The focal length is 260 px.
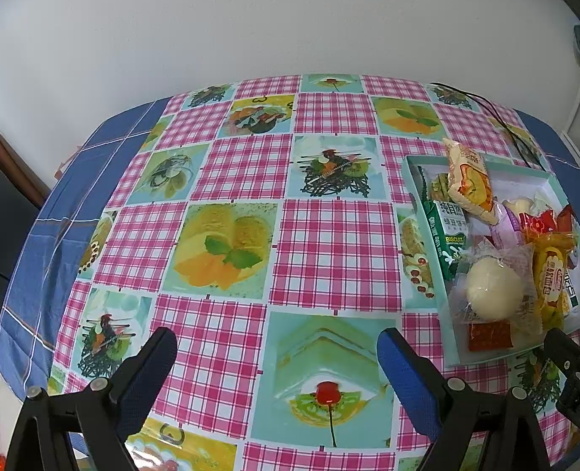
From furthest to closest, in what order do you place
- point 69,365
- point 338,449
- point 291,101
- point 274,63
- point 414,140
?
1. point 274,63
2. point 291,101
3. point 414,140
4. point 69,365
5. point 338,449

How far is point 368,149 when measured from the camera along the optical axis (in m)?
0.326

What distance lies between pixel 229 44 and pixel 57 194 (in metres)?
0.499

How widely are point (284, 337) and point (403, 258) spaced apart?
0.450ft

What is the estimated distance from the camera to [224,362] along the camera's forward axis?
0.656ft

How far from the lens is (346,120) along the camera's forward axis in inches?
14.09

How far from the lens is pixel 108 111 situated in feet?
1.826

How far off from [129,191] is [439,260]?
42.3 centimetres

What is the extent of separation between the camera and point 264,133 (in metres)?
0.365

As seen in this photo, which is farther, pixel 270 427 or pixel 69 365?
pixel 69 365

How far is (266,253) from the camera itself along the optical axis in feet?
0.850

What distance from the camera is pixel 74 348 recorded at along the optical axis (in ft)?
0.709

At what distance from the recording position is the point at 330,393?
177 mm

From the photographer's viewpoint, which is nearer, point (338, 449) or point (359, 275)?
point (338, 449)

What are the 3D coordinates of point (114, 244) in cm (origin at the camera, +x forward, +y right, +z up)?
(29.5, -23.9, -0.8)

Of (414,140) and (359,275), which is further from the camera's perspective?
(414,140)

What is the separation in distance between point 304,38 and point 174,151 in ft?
1.093

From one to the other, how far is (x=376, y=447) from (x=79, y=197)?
580mm

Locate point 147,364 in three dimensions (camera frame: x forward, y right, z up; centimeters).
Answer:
(7.1, -4.9, -4.4)

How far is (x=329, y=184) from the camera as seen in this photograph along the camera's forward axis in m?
0.299

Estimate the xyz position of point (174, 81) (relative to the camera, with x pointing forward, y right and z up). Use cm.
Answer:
(49.3, -26.5, 37.4)

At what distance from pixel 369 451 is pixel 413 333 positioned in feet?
0.359

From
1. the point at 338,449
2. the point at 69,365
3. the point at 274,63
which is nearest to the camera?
the point at 338,449
